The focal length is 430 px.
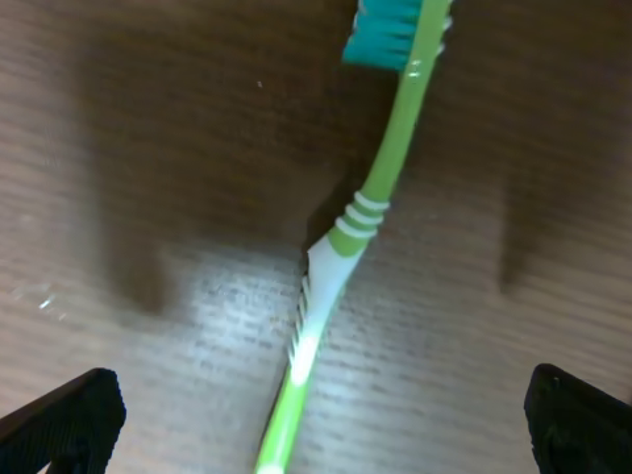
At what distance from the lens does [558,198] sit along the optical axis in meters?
0.10

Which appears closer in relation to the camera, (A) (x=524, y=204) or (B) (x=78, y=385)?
(B) (x=78, y=385)

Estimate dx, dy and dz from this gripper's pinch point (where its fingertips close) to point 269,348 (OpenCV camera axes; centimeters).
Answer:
(-1.2, -0.3, 2.3)

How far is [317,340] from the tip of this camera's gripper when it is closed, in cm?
1.7

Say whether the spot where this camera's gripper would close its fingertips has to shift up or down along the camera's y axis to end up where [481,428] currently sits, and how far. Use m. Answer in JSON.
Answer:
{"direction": "down", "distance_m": 0.024}

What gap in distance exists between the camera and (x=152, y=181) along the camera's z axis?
101 mm

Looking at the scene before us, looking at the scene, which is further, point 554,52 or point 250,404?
point 250,404

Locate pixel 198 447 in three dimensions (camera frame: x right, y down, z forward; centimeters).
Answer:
(-3.6, 6.5, 13.1)

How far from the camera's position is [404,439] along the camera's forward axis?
0.428 feet

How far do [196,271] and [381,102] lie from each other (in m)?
0.06

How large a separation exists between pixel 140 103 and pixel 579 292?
119 mm

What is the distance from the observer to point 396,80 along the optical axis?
0.09 metres

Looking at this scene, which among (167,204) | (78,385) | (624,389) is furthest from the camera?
(624,389)

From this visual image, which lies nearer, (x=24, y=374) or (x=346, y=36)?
(x=346, y=36)

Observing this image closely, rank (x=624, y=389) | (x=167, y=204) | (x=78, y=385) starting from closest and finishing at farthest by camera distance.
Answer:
(x=78, y=385)
(x=167, y=204)
(x=624, y=389)

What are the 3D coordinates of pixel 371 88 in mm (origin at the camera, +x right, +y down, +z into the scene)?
(12, -33, 94)

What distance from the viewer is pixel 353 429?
0.423ft

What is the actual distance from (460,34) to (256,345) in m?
0.09

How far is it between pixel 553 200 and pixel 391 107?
0.05 meters

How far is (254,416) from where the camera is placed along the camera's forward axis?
0.13 meters

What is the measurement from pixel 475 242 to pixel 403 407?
0.178 feet

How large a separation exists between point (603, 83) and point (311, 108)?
65 mm

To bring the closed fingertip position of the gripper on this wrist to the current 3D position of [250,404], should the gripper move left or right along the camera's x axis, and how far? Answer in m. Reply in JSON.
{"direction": "left", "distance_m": 0.018}

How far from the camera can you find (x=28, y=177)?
100 mm

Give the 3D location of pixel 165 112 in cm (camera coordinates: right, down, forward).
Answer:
(-3.4, -2.8, 9.5)

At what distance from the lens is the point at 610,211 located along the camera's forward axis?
0.344 feet

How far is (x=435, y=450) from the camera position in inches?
5.21
